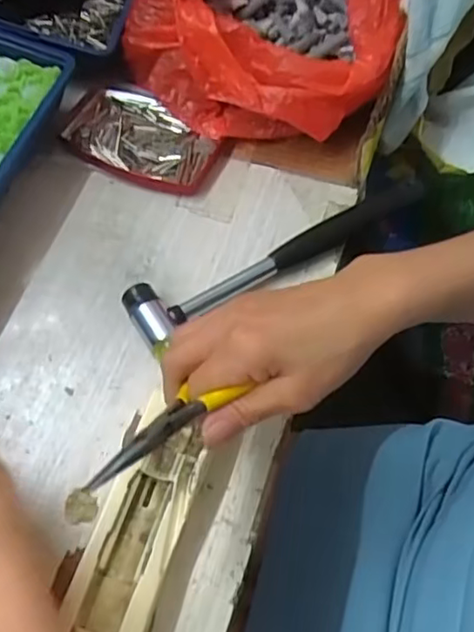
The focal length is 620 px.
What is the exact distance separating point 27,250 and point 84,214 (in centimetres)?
4.9

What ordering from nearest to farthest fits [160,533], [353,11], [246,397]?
[246,397]
[160,533]
[353,11]

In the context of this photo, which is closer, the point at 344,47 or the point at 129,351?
the point at 129,351

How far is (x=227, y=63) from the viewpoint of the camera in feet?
1.433

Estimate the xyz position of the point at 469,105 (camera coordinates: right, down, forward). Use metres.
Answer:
(0.193, -0.177, 0.508)

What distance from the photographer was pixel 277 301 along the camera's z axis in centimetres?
31.5

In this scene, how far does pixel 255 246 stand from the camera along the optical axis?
0.454m

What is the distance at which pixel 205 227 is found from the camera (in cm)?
45.9

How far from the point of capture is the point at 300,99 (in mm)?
440

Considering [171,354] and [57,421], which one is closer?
[171,354]

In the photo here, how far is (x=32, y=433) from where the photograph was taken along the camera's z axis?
1.266 ft

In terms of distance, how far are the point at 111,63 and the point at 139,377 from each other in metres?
0.261

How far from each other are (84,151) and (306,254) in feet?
0.626

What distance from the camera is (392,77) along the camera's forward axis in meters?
0.461

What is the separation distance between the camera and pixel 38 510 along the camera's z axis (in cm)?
36.5

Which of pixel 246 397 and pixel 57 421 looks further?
pixel 57 421

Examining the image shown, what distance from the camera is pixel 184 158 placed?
1.580 ft

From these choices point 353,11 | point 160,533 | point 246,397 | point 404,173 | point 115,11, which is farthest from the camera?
point 404,173

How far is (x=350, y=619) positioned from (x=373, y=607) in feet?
0.064

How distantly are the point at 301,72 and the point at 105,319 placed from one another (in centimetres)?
22.1

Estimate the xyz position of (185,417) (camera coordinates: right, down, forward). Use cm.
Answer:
(-2.5, 4.8, 30.6)

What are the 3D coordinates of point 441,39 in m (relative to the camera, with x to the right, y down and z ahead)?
(0.152, -0.207, 0.451)

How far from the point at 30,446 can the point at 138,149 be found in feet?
0.785
